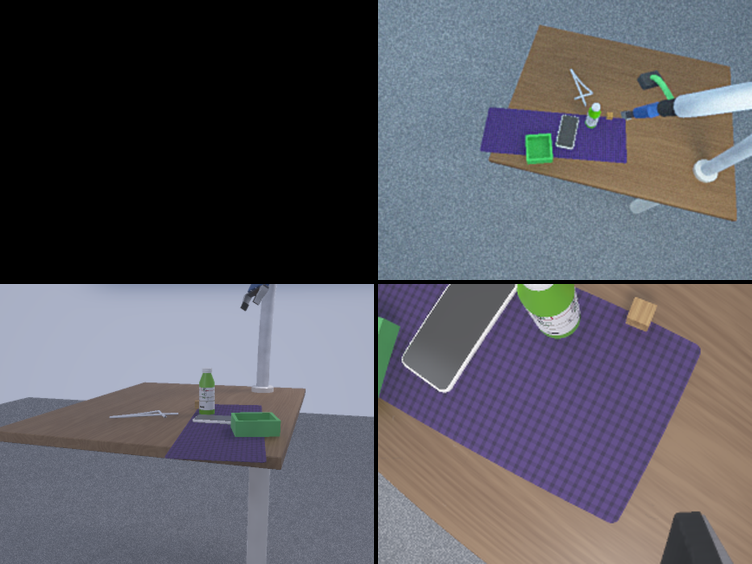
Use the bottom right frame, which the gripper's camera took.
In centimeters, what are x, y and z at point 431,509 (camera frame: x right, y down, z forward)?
(-15.0, 9.7, 42.8)

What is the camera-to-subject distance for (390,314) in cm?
43.4

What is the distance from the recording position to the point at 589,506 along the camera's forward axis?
0.409 m

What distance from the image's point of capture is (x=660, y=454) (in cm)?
40.4

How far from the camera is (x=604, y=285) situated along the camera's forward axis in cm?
41.1

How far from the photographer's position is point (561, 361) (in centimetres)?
41.4

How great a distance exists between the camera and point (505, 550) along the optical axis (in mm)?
419

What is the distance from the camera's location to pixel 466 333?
1.364 ft

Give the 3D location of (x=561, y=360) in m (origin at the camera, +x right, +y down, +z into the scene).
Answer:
(-0.003, -0.066, 0.414)

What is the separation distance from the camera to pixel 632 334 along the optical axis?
40.7cm

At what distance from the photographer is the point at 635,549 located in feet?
1.330

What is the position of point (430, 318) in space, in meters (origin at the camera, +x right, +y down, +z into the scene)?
(-0.150, -0.118, 0.420)
